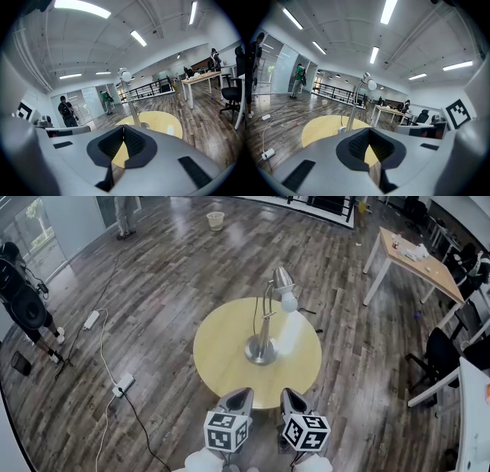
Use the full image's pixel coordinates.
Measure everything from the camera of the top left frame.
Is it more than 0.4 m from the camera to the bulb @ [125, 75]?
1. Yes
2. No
2. No
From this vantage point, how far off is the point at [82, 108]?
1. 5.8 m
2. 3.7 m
2. 3.7 m
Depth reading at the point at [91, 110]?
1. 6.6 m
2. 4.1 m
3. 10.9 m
2. 4.1 m
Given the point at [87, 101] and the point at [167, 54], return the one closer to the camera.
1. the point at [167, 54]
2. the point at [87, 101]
1. the point at [167, 54]
